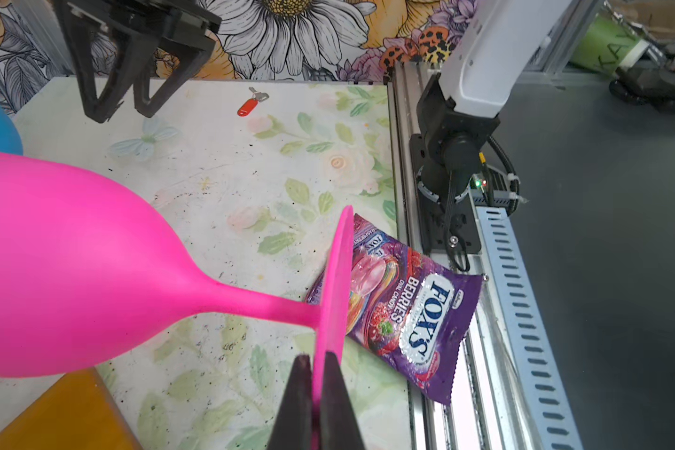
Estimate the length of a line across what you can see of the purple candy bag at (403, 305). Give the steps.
Real size ~ 11.8 cm
Edges: (378, 355), (428, 258)
Size in pixels = sqrt((428 - 378)**2 + (355 - 258)**2) = 109 px
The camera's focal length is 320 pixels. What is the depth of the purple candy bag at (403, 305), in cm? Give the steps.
Depth = focal length * real size / size in pixels = 320 * 11.8 / 109 = 34.6 cm
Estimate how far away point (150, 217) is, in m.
0.114
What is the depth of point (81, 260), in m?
0.095
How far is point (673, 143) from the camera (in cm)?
49.5
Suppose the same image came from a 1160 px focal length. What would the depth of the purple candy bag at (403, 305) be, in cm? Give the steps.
Depth = focal length * real size / size in pixels = 1160 * 11.8 / 109 = 125.6 cm
